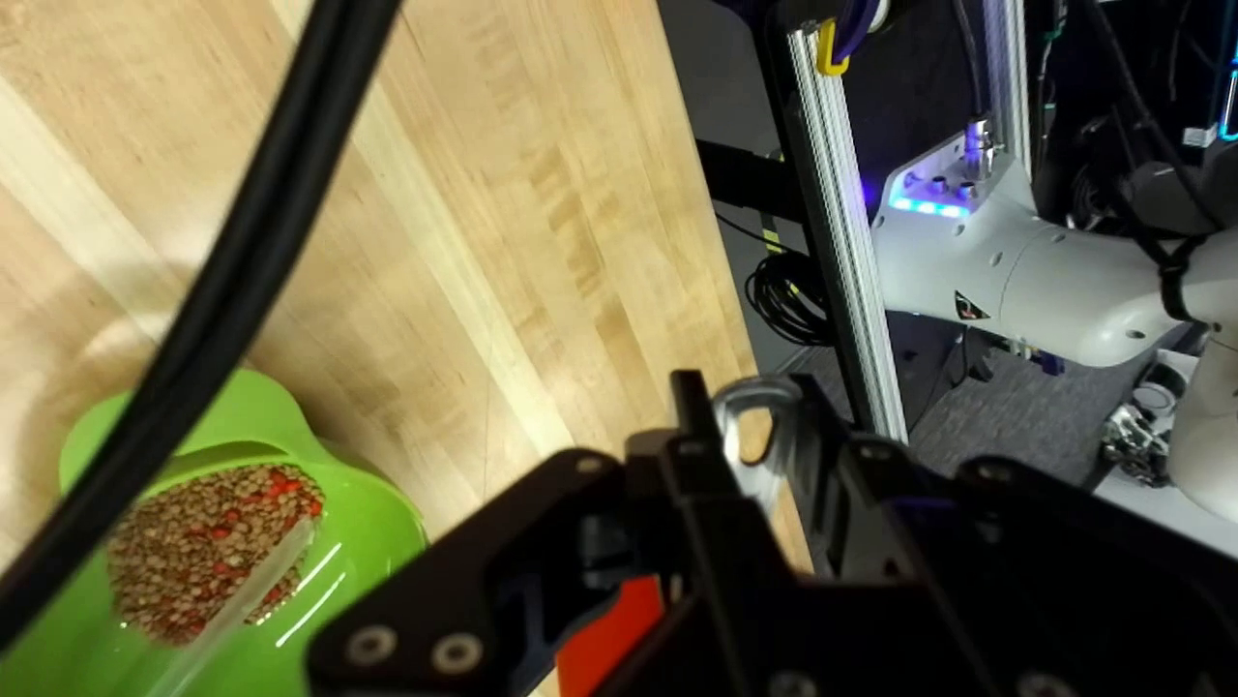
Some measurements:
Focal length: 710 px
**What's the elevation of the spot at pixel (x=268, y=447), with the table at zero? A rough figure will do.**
Its height is 8 centimetres.

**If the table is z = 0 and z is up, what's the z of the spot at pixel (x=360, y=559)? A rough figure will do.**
It's 3 centimetres up.

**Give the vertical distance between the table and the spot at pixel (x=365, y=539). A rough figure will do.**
Its height is 3 centimetres.

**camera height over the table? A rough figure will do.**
It's 38 centimetres up.

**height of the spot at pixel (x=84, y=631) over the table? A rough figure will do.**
Its height is 2 centimetres.

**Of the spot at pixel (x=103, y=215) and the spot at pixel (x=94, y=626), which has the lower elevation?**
The spot at pixel (x=103, y=215) is lower.

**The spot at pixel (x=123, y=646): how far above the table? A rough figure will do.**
It's 2 centimetres up.

